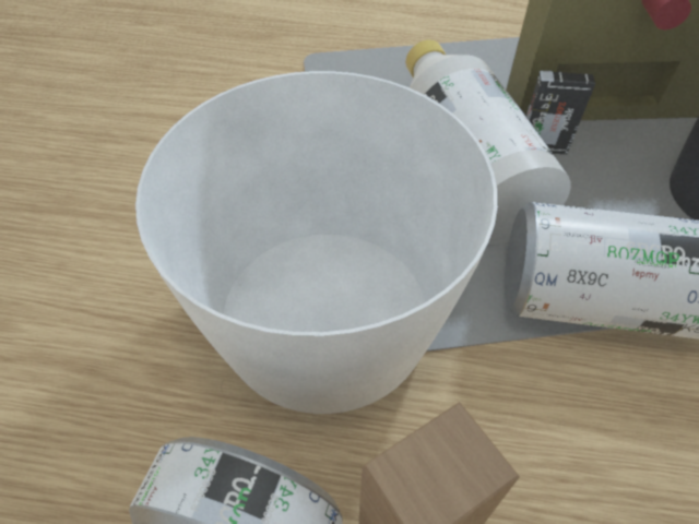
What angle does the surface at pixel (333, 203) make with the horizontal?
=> 80 deg.
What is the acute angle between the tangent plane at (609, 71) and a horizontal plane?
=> 90 deg.
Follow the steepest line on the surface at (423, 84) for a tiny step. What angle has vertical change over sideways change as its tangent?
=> 49 deg.
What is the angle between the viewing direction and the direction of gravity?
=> 37 deg.
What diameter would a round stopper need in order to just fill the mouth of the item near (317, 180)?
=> 15.6 cm.
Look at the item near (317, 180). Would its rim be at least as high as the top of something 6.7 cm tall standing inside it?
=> Yes.
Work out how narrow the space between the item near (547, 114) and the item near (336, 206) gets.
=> 12.8 cm.
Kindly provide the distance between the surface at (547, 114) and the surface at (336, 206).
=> 16.6 cm.
